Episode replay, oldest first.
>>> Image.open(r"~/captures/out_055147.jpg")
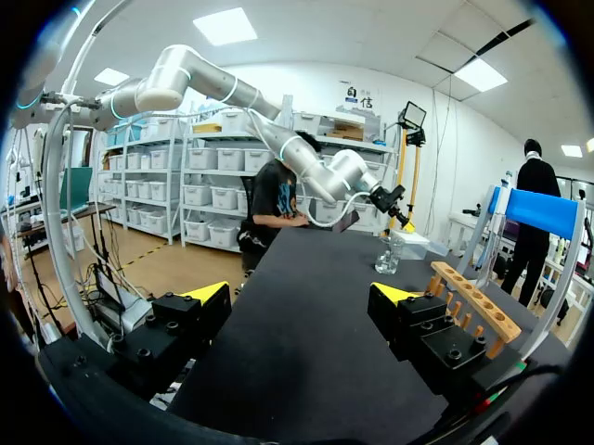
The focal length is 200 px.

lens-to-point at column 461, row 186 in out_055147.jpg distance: 221 centimeters
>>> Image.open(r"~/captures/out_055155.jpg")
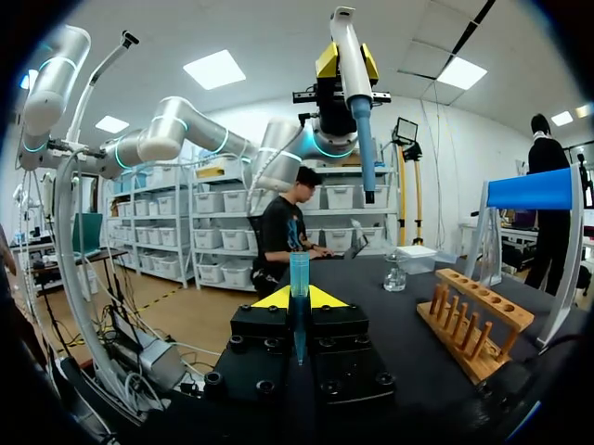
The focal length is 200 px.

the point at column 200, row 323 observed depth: 139 centimeters
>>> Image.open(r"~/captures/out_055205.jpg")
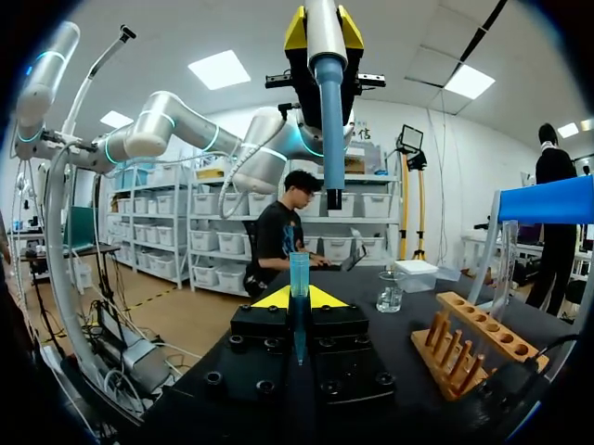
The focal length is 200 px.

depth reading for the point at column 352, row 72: 15 centimeters
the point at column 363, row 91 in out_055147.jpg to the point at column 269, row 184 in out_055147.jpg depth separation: 91 centimeters
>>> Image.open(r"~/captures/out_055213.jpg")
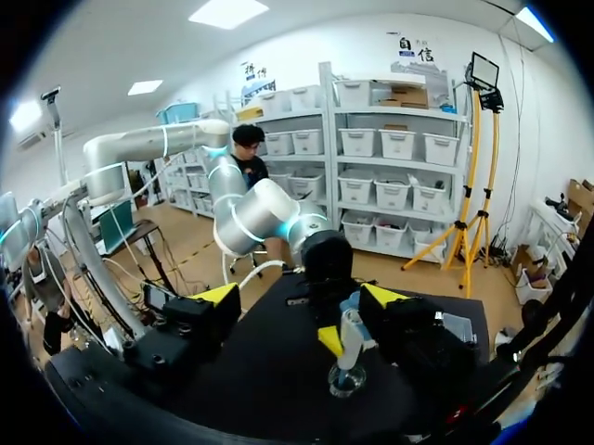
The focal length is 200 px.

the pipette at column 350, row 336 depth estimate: 17 centimeters
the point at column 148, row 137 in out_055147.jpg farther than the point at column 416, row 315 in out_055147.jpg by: 189 centimeters
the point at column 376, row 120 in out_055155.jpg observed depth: 231 centimeters
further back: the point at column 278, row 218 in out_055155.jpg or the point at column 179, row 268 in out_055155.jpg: The point at column 179, row 268 in out_055155.jpg
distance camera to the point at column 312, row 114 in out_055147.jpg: 175 centimeters
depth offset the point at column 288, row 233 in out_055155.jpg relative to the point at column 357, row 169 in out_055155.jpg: -52 centimeters
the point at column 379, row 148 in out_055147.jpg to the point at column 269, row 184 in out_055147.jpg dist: 121 centimeters
